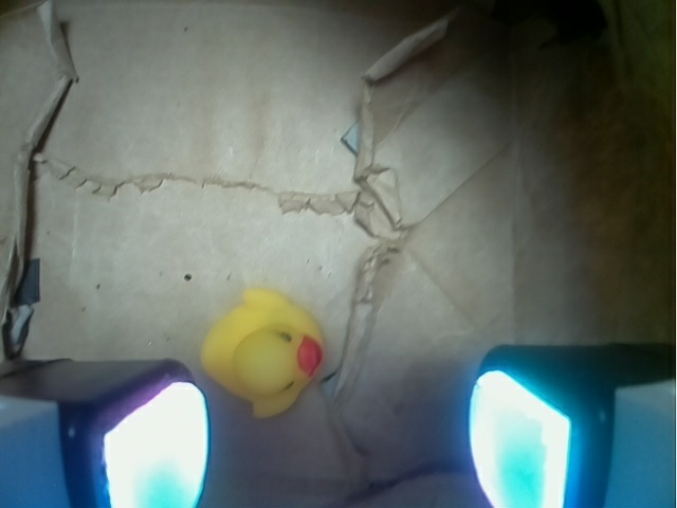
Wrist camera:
Looking at this photo, what's the depth of the surface at x=208, y=225? (Unit: centimeters) Answer in a sentence. In camera coordinates, the surface at x=208, y=225 has a depth of 11.0 cm.
Depth reading at the surface at x=297, y=320? (Unit: centimeters) Answer in a sentence. The z-distance from the camera to the surface at x=297, y=320 is 10.0 cm.
The surface at x=114, y=67 is how far from the camera? (Unit: centimeters) Answer in a sentence. The distance between the lens and the surface at x=114, y=67 is 11.0 cm.
What is the distance between the camera and the surface at x=483, y=153? (Unit: centimeters) Answer in a sentence. The surface at x=483, y=153 sits 11.2 cm from the camera.
